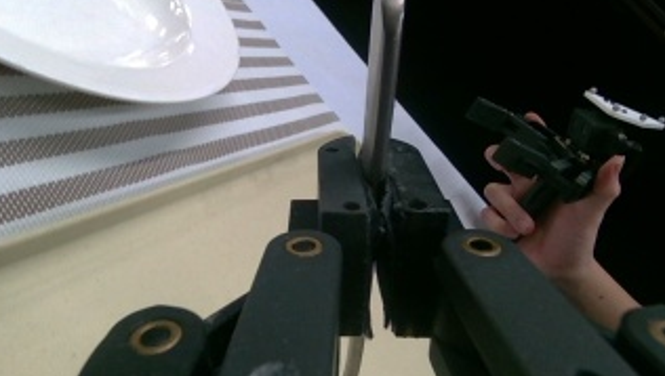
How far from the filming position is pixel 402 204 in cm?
8.2

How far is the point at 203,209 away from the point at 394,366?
0.141 m

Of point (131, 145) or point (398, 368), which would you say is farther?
point (398, 368)

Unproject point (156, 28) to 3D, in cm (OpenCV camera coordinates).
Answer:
(-10.9, -9.9, 27.5)

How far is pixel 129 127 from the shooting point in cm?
23.0

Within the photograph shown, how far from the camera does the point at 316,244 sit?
0.246 ft

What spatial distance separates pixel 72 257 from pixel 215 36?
16.9 centimetres

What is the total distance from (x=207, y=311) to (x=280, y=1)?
0.411m

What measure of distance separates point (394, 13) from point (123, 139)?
0.182 m

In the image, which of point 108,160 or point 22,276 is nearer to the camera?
point 22,276

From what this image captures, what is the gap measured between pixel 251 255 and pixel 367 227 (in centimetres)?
16.2

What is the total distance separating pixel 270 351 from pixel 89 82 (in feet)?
0.548

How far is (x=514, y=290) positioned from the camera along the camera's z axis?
6.4 cm

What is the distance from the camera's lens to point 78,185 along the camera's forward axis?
189mm

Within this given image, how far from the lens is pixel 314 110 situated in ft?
1.311

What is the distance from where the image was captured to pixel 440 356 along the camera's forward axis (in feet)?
0.267

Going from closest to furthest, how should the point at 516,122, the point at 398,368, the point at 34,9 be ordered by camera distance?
the point at 34,9 → the point at 398,368 → the point at 516,122

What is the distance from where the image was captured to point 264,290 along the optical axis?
0.064m

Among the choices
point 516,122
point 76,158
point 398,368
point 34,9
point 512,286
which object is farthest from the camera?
point 516,122

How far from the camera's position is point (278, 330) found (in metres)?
0.057

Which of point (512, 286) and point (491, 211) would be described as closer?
point (512, 286)

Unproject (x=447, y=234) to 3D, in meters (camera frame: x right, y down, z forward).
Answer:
(0.020, 0.008, 0.081)

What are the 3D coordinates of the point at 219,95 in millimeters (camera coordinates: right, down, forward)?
(-77, -63, 306)
